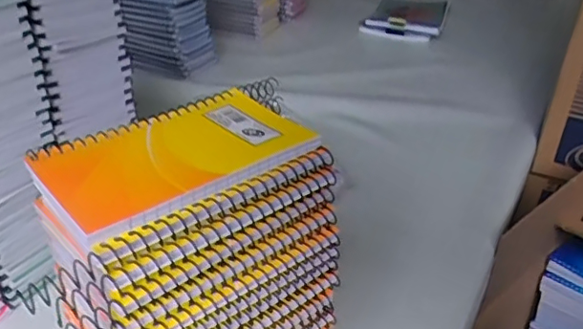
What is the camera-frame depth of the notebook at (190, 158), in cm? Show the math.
Opposite edges: (51, 210), (276, 112)
Physical size parallel to the image plane ≈ 12.8 cm
Size in pixels = √((276 − 51)² + (210 − 112)²) = 245 px
Focal length ≈ 550 px
Depth = focal length × physical size ÷ size in pixels = 550 × 12.8 ÷ 245 = 28.7 cm
